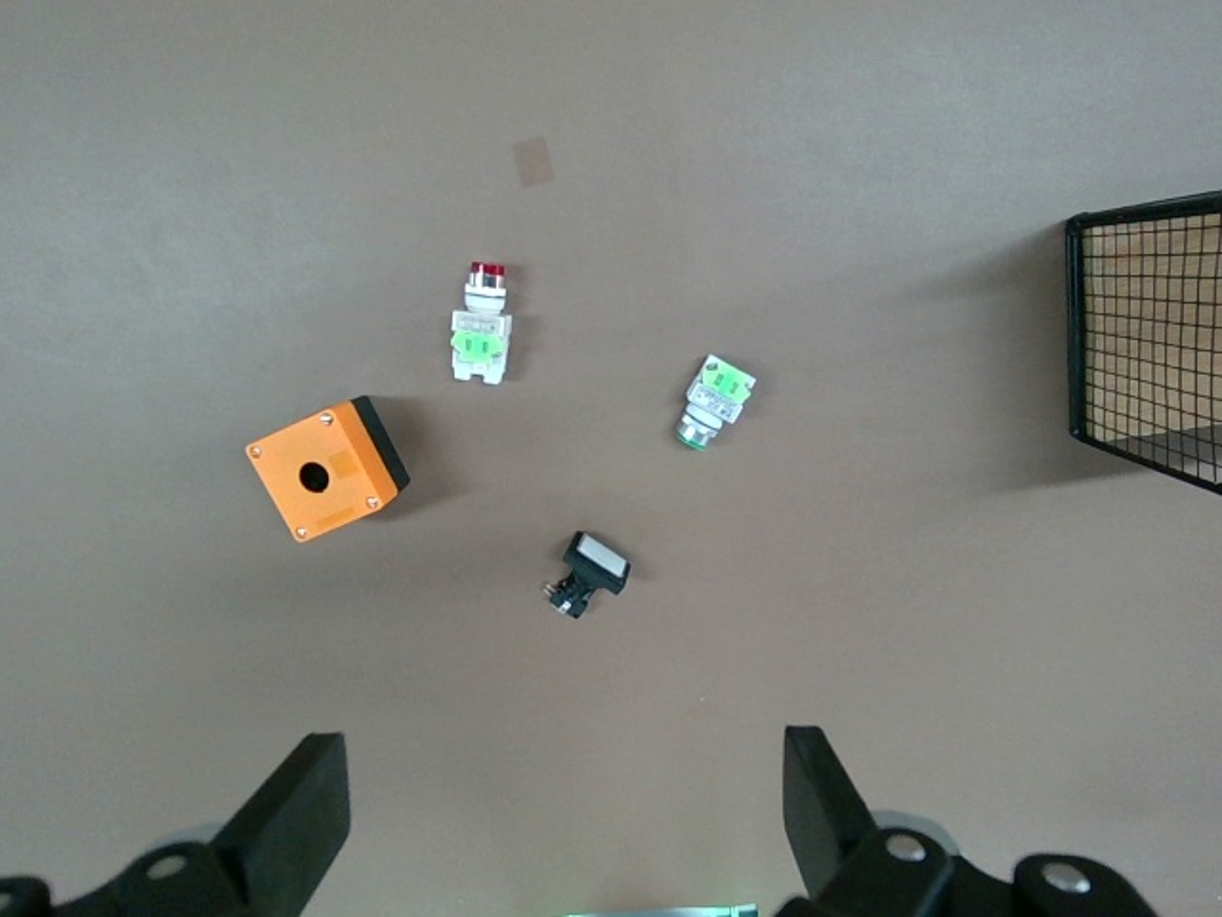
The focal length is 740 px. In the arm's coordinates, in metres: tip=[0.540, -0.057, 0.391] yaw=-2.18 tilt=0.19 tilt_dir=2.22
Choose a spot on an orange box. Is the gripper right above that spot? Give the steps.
Orange box: at (329, 469)
Where the gripper would land: (633, 408)
Offset right in the picture ≈ -0.206 m
Offset up in the picture ≈ -0.027 m
Picture right, in the arm's axes = (cos(yaw), sin(yaw)) = (cos(-2.18), sin(-2.18)) = (-0.572, -0.820)
Picture up, in the arm's axes = (-sin(yaw), cos(yaw)) = (0.820, -0.572)
Move = offset right · picture right + offset up · picture up = -0.206 · (-0.572, -0.820) + (-0.027) · (0.820, -0.572) = (0.096, 0.184) m
Target = tip + move = (0.540, -0.057) + (0.096, 0.184) = (0.636, 0.127) m
Distance to move = √(0.096² + 0.184²) = 0.208 m
Lined up (within 0.02 m)? 0.208 ≥ 0.02, so no
